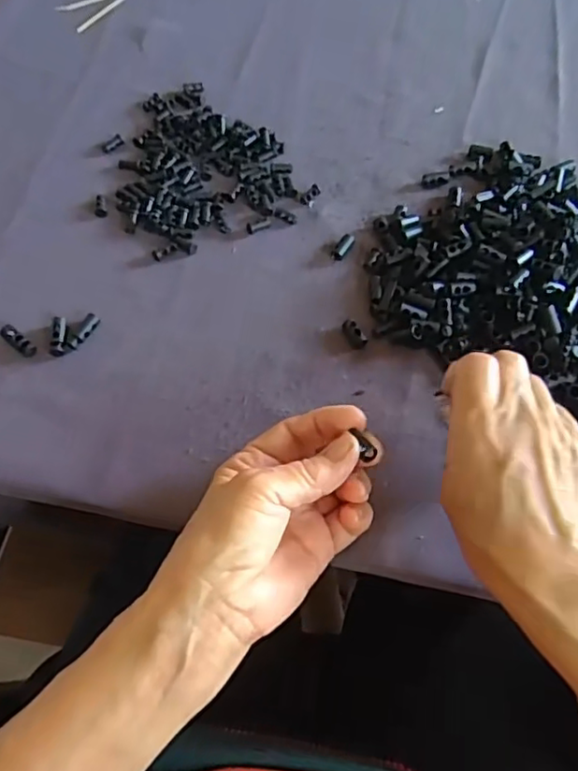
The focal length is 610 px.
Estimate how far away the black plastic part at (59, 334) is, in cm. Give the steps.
Edge pixels: (59, 316), (57, 356)
Actual size ≈ 2.5 cm
Size in pixels = √((59 − 57)² + (356 − 316)²) = 40 px
Depth = focal length × actual size / size in pixels = 610 × 2.5 / 40 = 38.1 cm
